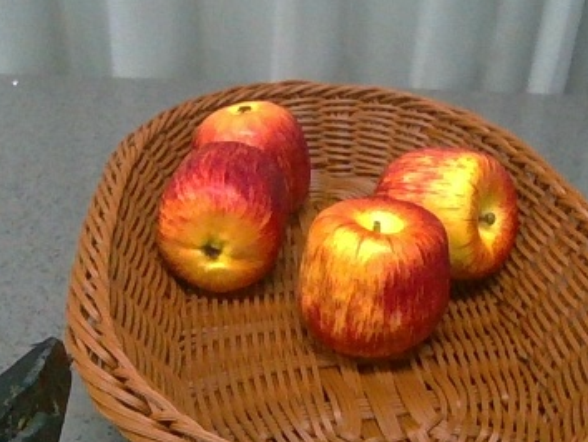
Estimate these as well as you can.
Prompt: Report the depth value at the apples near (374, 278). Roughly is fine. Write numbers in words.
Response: twenty-seven centimetres

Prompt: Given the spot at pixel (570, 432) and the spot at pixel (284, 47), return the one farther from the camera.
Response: the spot at pixel (284, 47)

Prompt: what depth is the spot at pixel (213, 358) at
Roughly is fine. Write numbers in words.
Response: thirty centimetres

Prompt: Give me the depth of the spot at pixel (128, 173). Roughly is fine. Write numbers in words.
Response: thirty-four centimetres

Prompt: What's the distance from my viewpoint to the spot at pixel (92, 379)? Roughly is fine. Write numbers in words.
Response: twenty-one centimetres

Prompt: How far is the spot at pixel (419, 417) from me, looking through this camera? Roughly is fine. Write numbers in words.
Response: twenty-eight centimetres

